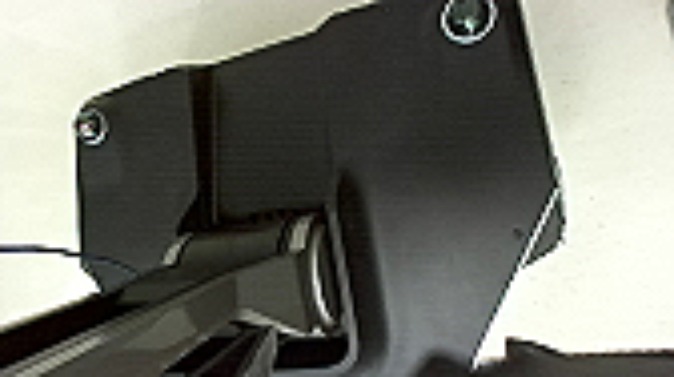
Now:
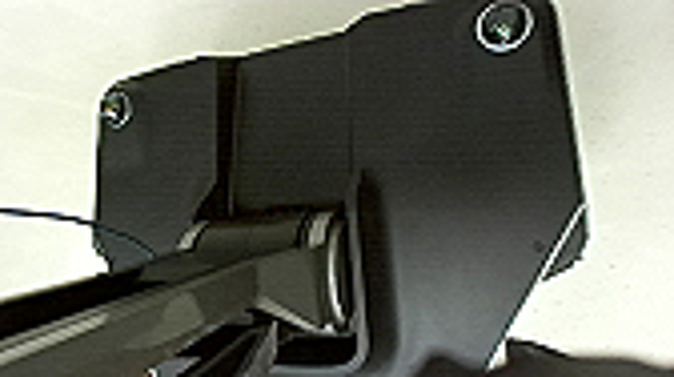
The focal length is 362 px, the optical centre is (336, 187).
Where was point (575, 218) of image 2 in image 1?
[551, 203]
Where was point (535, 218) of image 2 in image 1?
[513, 206]
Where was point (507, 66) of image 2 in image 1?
[474, 57]
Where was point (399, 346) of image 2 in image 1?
[389, 343]
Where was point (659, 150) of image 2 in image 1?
[634, 126]
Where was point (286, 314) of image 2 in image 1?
[273, 324]
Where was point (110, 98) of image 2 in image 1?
[84, 115]
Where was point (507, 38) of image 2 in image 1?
[471, 30]
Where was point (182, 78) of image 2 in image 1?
[155, 90]
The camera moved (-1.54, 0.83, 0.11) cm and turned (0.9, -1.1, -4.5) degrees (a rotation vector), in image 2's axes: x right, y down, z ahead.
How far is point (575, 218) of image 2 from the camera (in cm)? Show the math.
Match in image 1: (551, 203)
Lens distortion: small
Corrected for the turn = (551, 203) rotated by (-0.9, 1.1, 4.5) degrees = (559, 226)
Shift in x = 559 - 575 = -16 px
Pixels from centre = 559 - 336 = 223 px
Depth = (focal length * move right - pixels from centre * move ahead) / shift = (362 * (-1.54) - 223 * 0.11) / (-16) = (-557.48 - 24.53) / (-16) = -582.01 / (-16) = 36.4 cm
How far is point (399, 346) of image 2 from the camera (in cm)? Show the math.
Match in image 1: (389, 343)
Lens distortion: small
Corrected for the turn = (389, 343) rotated by (-0.9, 1.1, 4.5) degrees = (384, 354)
Shift in x = 384 - 399 = -15 px
Pixels from centre = 384 - 336 = 48 px
Depth = (focal length * move right - pixels from centre * move ahead) / shift = (362 * (-1.54) - 48 * 0.11) / (-15) = (-557.48 - 5.28) / (-15) = -562.76 / (-15) = 37.5 cm
